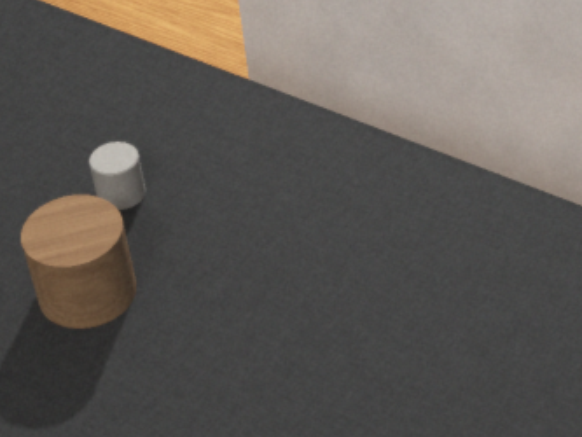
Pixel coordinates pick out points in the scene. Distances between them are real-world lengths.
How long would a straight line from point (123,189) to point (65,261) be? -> 0.087 m
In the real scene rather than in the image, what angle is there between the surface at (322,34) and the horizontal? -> 90°
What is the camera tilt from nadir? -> 47°
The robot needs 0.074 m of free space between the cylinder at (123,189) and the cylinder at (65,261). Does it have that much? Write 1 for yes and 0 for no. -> 0
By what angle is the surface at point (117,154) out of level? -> 0°
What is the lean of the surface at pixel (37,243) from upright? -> 90°
